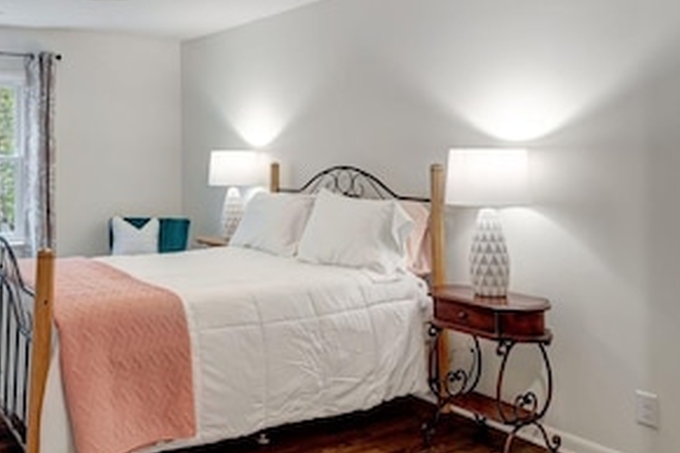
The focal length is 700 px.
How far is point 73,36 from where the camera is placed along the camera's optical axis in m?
5.42

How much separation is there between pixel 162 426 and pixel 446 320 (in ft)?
4.71

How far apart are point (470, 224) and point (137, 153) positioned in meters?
3.22

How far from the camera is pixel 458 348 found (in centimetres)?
396

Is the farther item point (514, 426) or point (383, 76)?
point (383, 76)

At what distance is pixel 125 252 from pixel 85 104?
1.29m

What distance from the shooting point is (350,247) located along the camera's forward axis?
3.86m

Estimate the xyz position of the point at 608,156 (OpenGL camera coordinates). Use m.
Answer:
(1.10, 0.31, -3.31)

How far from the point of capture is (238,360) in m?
3.07

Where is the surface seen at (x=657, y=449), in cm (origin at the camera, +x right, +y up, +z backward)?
(123, -89, -322)

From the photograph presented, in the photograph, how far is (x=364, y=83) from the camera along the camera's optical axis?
4.39m

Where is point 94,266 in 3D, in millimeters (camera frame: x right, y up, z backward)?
(-1326, -219, -3605)

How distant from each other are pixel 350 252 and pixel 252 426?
1121 millimetres

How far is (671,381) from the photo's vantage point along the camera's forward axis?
3.18m

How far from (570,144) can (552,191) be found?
0.23 metres

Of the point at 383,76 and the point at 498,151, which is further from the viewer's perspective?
the point at 383,76

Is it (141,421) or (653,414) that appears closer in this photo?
(141,421)

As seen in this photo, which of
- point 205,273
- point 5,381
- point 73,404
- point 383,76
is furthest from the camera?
point 383,76

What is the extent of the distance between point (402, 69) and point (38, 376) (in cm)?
267

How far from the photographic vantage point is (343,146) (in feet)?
15.0

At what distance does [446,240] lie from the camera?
3.95 meters

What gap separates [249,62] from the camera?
5.32 m

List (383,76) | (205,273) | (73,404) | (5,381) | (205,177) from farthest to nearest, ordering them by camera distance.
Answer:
(205,177) > (383,76) > (205,273) > (5,381) > (73,404)
